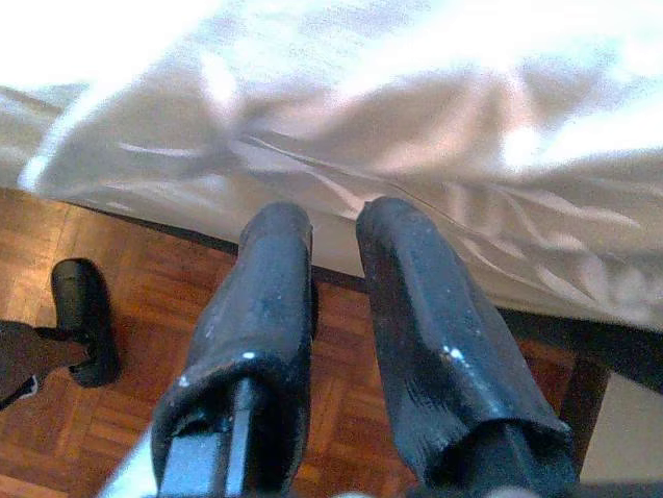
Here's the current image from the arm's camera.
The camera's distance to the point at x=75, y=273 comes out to 65.0 centimeters.
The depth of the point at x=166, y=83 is 12.6 centimeters.
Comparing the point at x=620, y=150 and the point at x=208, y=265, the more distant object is the point at x=208, y=265.
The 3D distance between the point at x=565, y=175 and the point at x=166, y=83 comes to 12.5 centimeters.
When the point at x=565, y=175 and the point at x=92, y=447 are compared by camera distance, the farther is the point at x=92, y=447.
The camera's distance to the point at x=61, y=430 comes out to 69.1 centimeters.
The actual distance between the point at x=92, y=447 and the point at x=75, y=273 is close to 29.2 centimeters.
